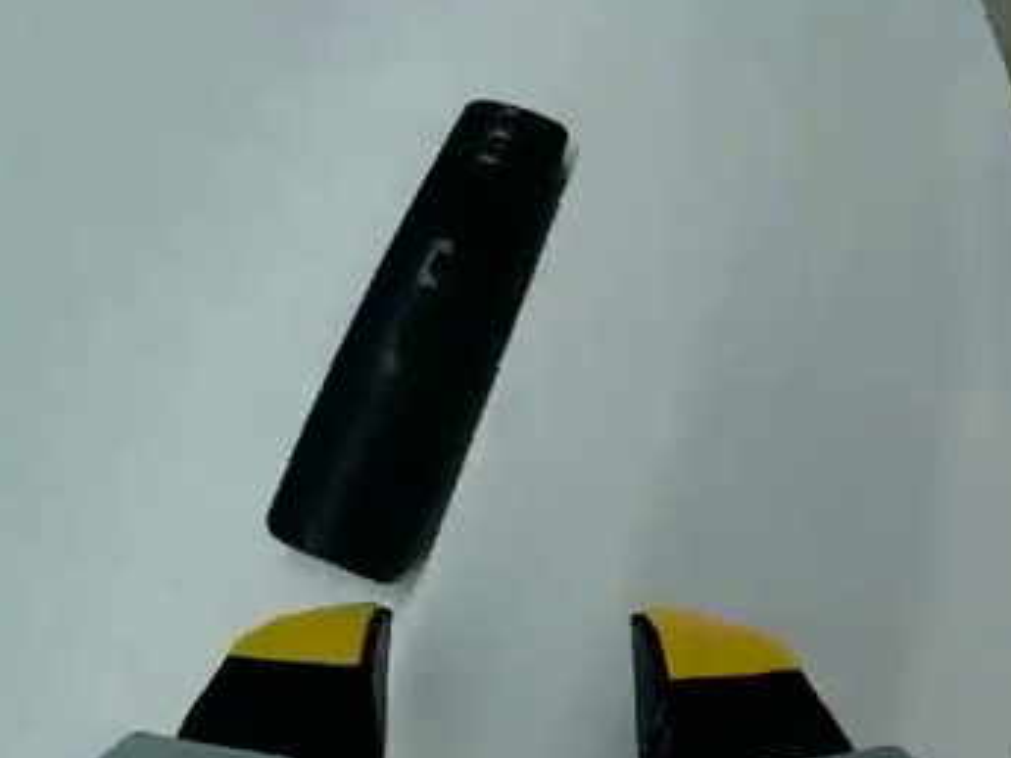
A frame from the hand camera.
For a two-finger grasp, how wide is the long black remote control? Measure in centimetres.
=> 4.3 centimeters.
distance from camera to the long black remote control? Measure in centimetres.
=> 15.9 centimeters.
